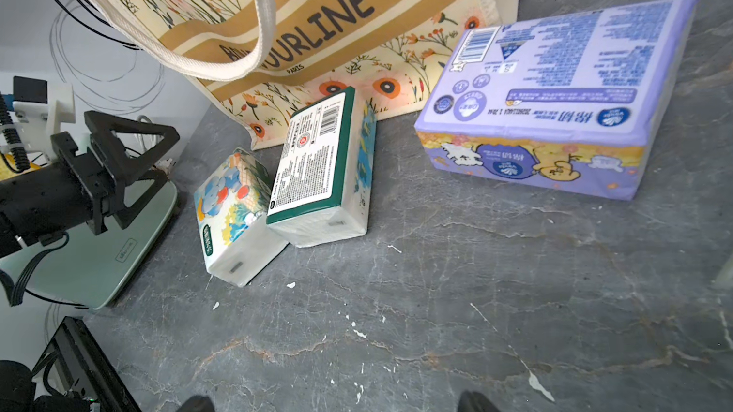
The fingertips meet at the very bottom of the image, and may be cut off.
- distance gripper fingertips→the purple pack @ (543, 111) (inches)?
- Roughly 7.7 in.
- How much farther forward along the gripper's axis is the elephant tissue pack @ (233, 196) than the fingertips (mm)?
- Roughly 276 mm.
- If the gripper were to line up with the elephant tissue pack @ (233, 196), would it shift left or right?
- Left.
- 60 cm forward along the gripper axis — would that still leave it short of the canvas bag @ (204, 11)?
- No.
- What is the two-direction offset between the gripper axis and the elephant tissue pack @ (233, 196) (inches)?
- Left: 4.6 in, down: 1.9 in.
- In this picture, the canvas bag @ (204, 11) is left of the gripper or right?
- Left.
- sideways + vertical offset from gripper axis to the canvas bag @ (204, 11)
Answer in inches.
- Left: 4.5 in, up: 4.6 in.
